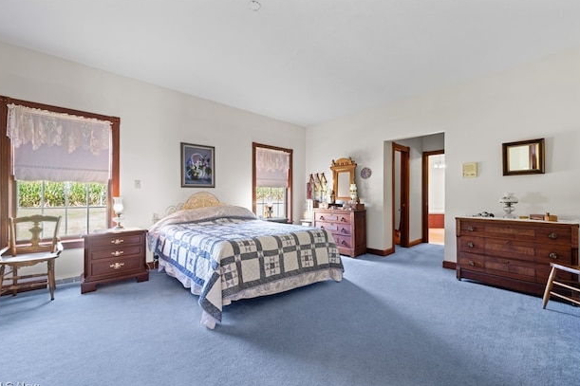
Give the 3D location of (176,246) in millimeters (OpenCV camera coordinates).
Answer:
(-1460, 684, 3370)

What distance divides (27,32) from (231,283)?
3541mm

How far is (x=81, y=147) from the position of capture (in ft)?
12.0

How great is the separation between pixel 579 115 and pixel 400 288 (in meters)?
3.04

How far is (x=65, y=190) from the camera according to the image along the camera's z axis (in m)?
3.63

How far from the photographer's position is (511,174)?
3654mm

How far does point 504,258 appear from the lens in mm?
3284

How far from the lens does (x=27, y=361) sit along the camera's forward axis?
6.05ft

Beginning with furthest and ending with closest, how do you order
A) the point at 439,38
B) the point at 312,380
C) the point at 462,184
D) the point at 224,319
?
the point at 462,184 > the point at 439,38 > the point at 224,319 > the point at 312,380

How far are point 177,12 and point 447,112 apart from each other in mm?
4102

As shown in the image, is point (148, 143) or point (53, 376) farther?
point (148, 143)

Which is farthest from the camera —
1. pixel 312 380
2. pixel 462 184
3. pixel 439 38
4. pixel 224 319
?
pixel 462 184

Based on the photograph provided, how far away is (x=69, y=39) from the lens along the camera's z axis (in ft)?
9.98

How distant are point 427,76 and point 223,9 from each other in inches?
120

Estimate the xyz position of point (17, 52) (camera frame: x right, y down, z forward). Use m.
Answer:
(-3.29, -1.69, 3.21)

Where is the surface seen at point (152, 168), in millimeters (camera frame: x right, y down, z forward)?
(-2222, -395, 4263)

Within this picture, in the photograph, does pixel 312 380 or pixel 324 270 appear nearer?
pixel 312 380

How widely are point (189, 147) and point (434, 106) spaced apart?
429 cm

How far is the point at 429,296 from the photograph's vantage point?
10.1 feet

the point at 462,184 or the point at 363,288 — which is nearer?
the point at 363,288

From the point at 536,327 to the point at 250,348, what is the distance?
99.3 inches

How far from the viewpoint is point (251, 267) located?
9.10ft

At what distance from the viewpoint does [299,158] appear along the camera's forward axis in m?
6.57
